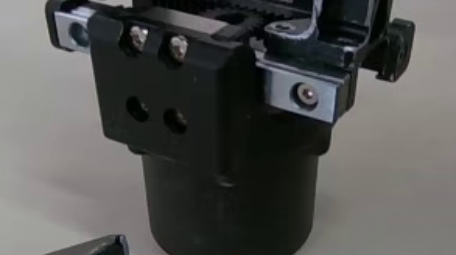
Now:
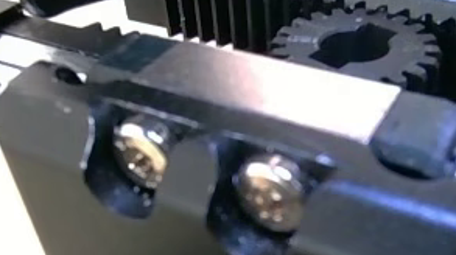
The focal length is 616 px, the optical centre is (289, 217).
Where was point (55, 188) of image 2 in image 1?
[102, 62]
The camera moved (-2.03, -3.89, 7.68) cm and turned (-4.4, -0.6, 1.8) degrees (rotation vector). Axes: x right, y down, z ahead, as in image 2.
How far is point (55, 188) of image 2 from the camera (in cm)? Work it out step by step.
Match in image 1: (102, 62)
Lens distortion: small
Without the rotation = (102, 62) rotated by (4.4, 0.6, -1.8) degrees = (99, 17)
Disparity in y = 17 - 188 = -171 px
Pixels from centre = 17 - 217 = -200 px
Depth = (focal length * move down - pixels from centre * move ahead) / disparity = (616 * (-3.89) - (-200) * 7.68) / (-171) = (-2396.24 - (-1536)) / (-171) = -860.24 / (-171) = 5.0 cm
